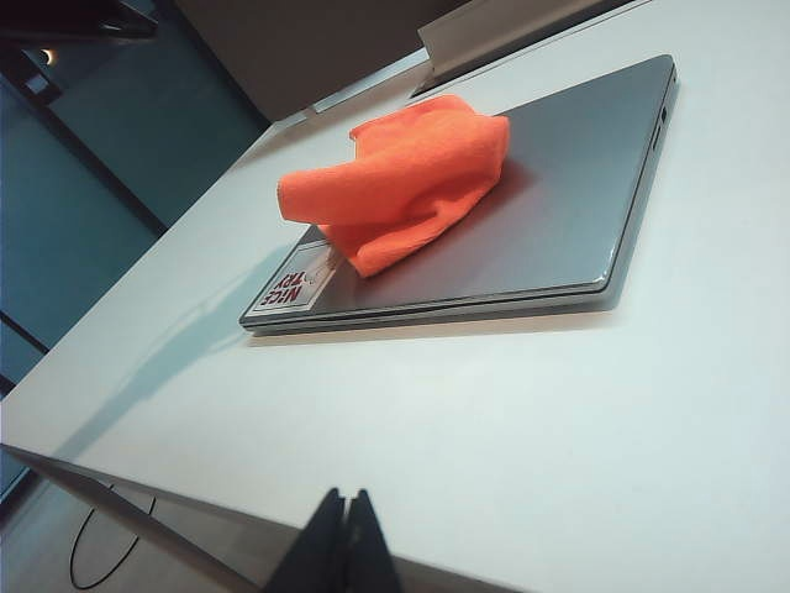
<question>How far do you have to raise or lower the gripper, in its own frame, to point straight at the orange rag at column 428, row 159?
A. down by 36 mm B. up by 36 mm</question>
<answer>A. down by 36 mm</answer>
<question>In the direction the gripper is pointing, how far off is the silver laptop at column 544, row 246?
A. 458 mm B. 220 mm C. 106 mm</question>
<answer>B. 220 mm</answer>
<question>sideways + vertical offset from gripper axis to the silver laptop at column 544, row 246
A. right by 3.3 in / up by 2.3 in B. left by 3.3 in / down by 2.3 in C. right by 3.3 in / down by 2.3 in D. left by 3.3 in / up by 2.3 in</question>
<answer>C. right by 3.3 in / down by 2.3 in</answer>
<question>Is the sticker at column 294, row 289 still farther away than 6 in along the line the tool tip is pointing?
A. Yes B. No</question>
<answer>A. Yes</answer>
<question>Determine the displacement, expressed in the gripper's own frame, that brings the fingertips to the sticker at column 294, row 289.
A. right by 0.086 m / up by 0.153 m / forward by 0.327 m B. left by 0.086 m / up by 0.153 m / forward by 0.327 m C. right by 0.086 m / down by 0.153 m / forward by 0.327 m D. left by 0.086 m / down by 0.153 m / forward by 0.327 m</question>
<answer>D. left by 0.086 m / down by 0.153 m / forward by 0.327 m</answer>
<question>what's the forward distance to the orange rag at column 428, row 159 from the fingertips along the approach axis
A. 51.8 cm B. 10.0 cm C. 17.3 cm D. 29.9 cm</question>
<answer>D. 29.9 cm</answer>
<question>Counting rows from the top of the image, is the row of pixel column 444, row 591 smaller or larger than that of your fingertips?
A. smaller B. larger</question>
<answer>B. larger</answer>
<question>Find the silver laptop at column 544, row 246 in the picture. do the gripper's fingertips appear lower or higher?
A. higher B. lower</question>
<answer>B. lower</answer>
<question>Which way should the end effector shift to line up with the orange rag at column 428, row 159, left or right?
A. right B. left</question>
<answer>A. right</answer>
